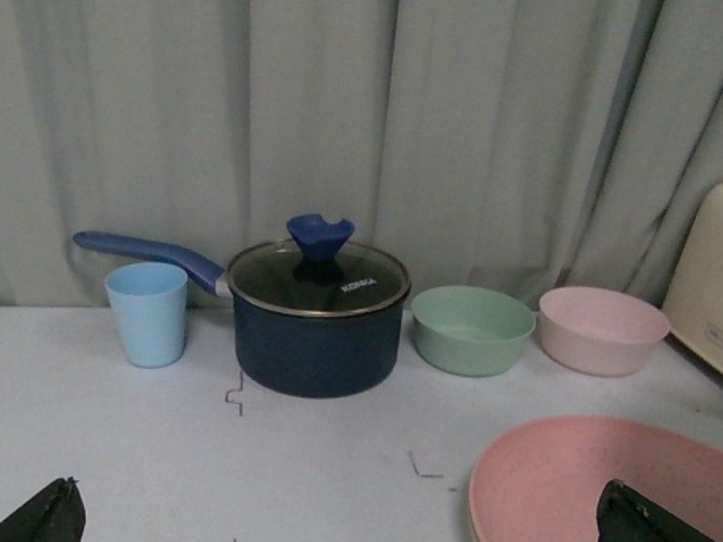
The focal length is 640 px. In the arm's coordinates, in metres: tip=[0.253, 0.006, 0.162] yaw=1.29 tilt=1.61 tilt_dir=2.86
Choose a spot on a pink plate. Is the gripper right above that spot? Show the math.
Pink plate: at (539, 480)
Spot straight below the gripper: below the image
Offset right in the image ≈ 0.193 m
Offset up in the image ≈ 0.280 m
Image right, in the arm's axes = (cos(yaw), sin(yaw)) = (cos(1.29), sin(1.29)) = (0.277, 0.961)
Image up, in the arm's axes = (-sin(yaw), cos(yaw)) = (-0.961, 0.277)
Move = offset right · image right + offset up · image up = 0.193 · (0.277, 0.961) + 0.280 · (-0.961, 0.277) = (-0.216, 0.263) m
New position = tip + move = (0.253, 0.006) + (-0.216, 0.263) = (0.037, 0.269) m
Distance to move = √((-0.216)² + 0.263²) = 0.340 m
Lined up (within 0.02 m)? 0.340 ≥ 0.02, so no
